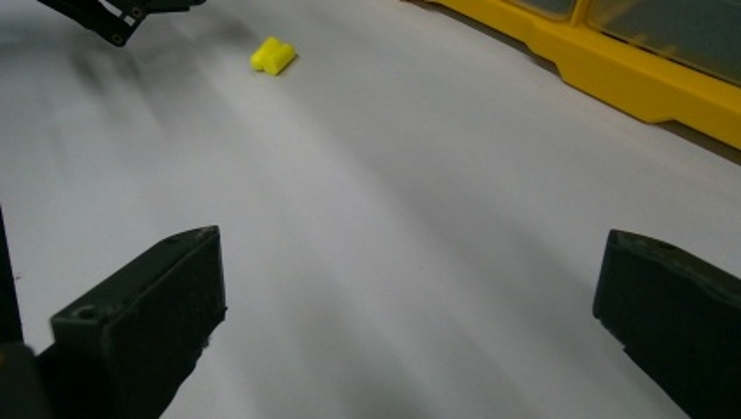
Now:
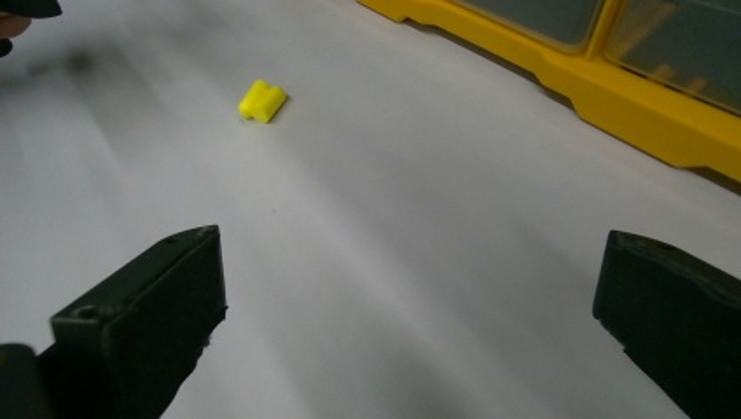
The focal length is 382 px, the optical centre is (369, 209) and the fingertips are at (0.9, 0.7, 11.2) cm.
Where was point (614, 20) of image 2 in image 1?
out of view
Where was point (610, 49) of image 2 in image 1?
[593, 18]
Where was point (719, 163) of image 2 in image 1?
[684, 115]
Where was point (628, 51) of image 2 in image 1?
[609, 21]
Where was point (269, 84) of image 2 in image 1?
[281, 41]
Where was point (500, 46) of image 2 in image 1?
[494, 17]
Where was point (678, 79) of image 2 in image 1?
[654, 44]
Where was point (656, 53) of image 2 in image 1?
[634, 23]
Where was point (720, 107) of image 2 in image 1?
[690, 66]
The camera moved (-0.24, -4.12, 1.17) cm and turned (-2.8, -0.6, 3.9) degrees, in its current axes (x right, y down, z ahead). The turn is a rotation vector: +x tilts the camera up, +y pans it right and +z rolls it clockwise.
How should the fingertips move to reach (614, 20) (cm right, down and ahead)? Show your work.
Same point in image 1: out of view, so can't triangulate
Depth ~ 16.5 cm
Right of the camera ~ 10.7 cm
Down from the camera ~ -8.3 cm
Offset = (right, down, depth) - fingertips = (10.7, -8.3, 16.5) - (0.9, 0.7, 11.2) = (9.8, -9.0, 5.3) cm
Would the fingertips close on that exact spot? no
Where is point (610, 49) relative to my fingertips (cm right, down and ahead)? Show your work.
Same point in image 1: (593, 18)
Lens distortion: small
Without the rotation = (593, 18) rotated by (2.8, 0.6, -3.9) degrees = (590, -23)
Shift in y = -23 - 49 = -72 px
Pixels from centre = -23 - 209 = -232 px
Depth = (focal length * move down - pixels from centre * move ahead) / shift = (382 * (-4.12) - (-232) * 1.17) / (-72) = (-1573.84 - (-271.44)) / (-72) = -1302.4 / (-72) = 18.1 cm
Right of the camera ~ 11.6 cm
Down from the camera ~ -7.7 cm
Offset = (right, down, depth) - fingertips = (11.6, -7.7, 18.1) - (0.9, 0.7, 11.2) = (10.7, -8.4, 6.9) cm
Would the fingertips close on that exact spot? no
